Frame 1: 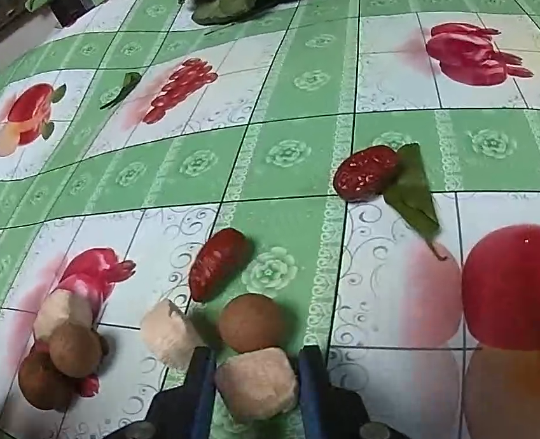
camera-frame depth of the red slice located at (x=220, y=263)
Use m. 0.150 meters
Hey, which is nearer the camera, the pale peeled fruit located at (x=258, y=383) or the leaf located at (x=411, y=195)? The pale peeled fruit
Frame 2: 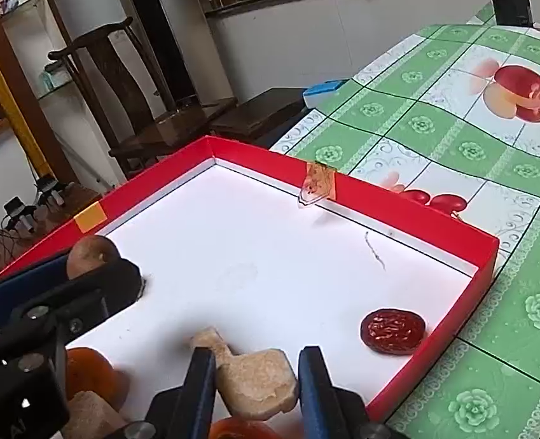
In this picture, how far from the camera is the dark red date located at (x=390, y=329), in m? 0.152 meters
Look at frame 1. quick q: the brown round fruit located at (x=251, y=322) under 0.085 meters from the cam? No
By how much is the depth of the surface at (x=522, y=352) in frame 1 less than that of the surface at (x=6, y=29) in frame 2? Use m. 1.281 meters
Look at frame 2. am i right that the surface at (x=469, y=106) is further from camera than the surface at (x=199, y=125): No
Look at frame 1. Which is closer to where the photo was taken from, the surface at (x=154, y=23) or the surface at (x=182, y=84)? The surface at (x=182, y=84)
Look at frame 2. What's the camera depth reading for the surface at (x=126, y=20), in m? 1.516 meters
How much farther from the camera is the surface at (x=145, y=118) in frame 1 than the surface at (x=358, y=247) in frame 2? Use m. 0.053 meters
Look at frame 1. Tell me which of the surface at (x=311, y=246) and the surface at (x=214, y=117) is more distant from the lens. The surface at (x=214, y=117)
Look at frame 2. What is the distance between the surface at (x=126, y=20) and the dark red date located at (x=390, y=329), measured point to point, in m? 1.798 meters
